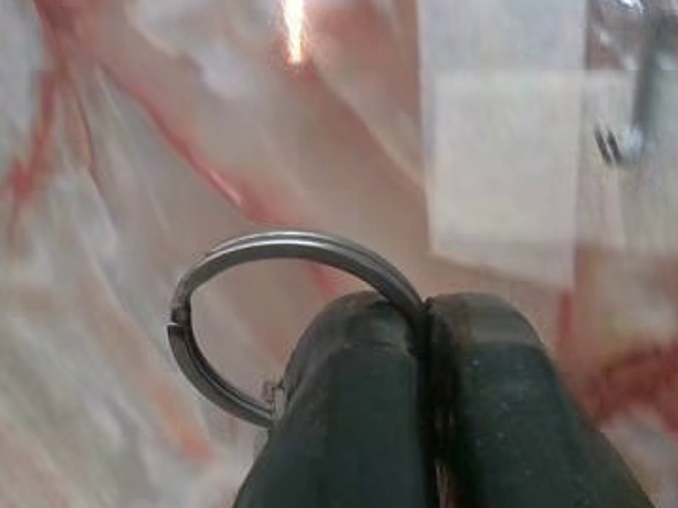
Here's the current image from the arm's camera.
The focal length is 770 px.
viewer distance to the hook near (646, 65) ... 13.5 centimeters
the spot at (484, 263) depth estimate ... 17.6 centimeters
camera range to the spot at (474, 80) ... 15.7 centimeters
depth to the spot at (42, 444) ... 40.0 centimeters
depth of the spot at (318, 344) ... 8.1 centimeters
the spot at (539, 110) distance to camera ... 15.1 centimeters
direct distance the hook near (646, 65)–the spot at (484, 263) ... 5.9 centimeters
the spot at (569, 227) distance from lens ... 15.9 centimeters
